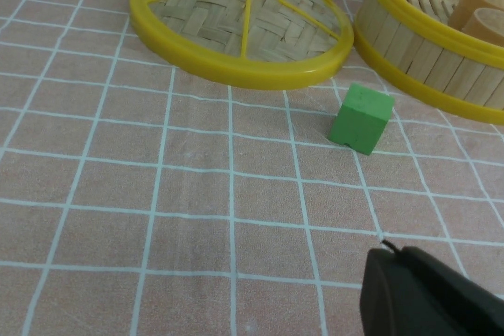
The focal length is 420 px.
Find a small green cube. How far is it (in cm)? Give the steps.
Location: (363, 118)
Edges: (350, 146), (375, 91)
Apparent size = √((375 − 350)² + (146 − 91)²) = 60 px
True size ≈ 4.6 cm
Distance from the camera = focal length × true size ÷ apparent size = 420 × 4.6 ÷ 60 = 32.2 cm
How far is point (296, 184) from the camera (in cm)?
28.5
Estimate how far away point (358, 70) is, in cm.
40.5
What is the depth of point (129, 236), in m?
0.235
